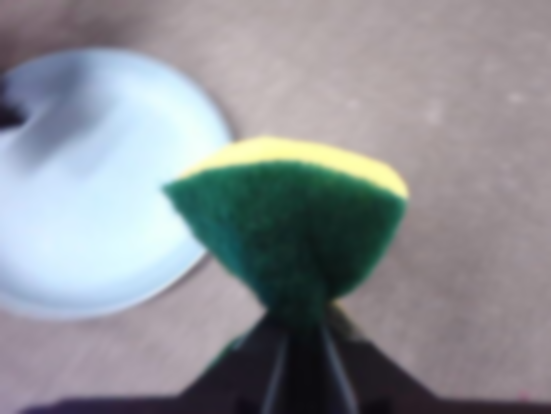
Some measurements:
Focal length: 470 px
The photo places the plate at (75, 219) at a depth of 13.6 inches.
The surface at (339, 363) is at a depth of 3.6 inches.
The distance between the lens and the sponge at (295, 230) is 3.9 inches.
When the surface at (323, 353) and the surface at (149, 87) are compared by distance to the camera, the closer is the surface at (323, 353).
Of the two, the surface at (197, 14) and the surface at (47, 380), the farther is the surface at (197, 14).
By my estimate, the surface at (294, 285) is 4.0 inches from the camera.
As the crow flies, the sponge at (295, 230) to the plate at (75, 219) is 11.3 inches.
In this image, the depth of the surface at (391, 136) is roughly 16.0 inches.
